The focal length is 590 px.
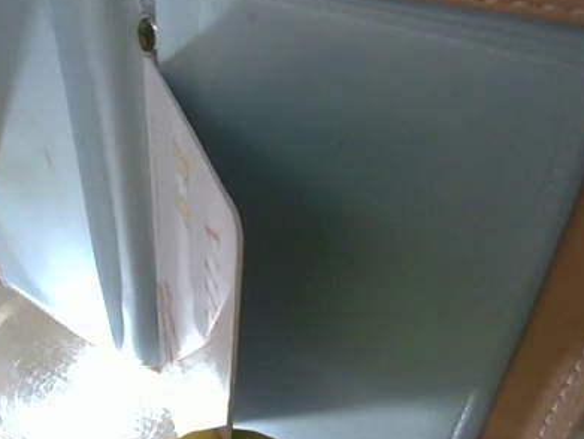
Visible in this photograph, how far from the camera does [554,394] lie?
0.091 meters

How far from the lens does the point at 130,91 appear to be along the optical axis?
0.104 m

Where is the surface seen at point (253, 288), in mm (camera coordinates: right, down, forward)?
(-8, 13, 113)

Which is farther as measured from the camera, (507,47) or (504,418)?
(504,418)

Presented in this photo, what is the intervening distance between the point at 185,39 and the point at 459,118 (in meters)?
0.043

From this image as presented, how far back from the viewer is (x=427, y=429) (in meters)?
0.106

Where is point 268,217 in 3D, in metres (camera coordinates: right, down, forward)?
(-0.004, 0.000, 0.103)

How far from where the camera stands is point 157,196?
0.113m

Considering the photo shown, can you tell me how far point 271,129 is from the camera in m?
0.094

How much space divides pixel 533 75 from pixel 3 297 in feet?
0.556

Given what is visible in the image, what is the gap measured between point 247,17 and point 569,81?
4.3 cm

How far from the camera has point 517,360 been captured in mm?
92

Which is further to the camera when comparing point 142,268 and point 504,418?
point 142,268

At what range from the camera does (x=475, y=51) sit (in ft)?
0.243

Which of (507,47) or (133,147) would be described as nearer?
(507,47)

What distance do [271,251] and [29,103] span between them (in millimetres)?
61

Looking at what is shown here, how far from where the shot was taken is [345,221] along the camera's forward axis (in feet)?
0.314
